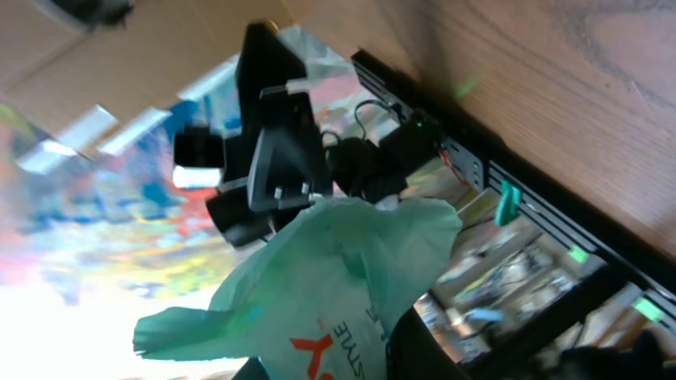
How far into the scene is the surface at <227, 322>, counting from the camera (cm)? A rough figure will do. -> 6 cm
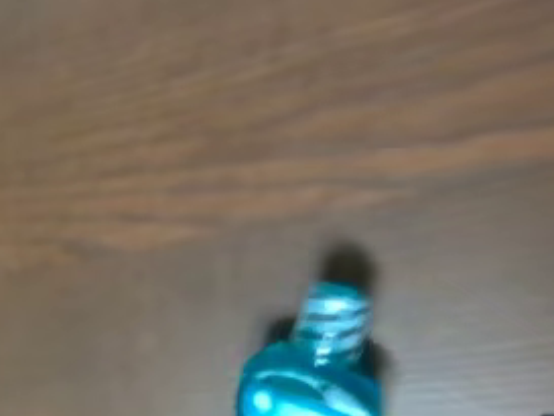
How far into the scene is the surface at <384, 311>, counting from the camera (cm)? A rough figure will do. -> 35 cm
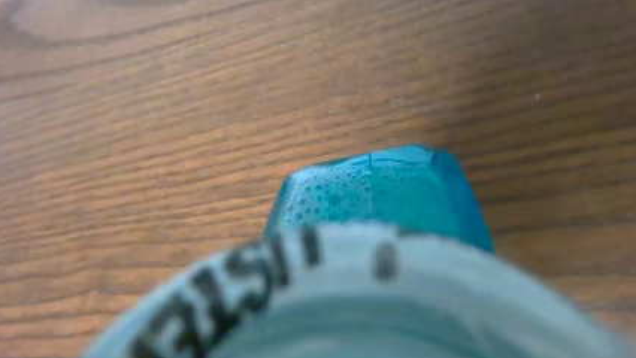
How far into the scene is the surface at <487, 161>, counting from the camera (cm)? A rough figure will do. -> 18 cm
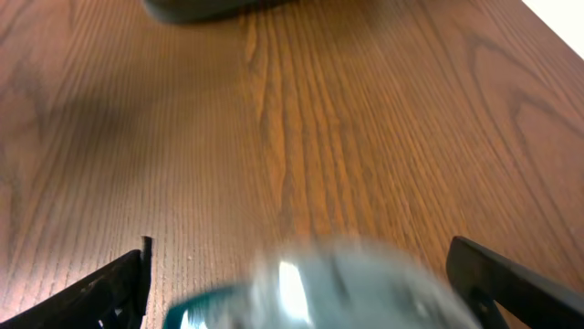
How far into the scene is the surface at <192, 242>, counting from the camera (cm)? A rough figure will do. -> 21 cm
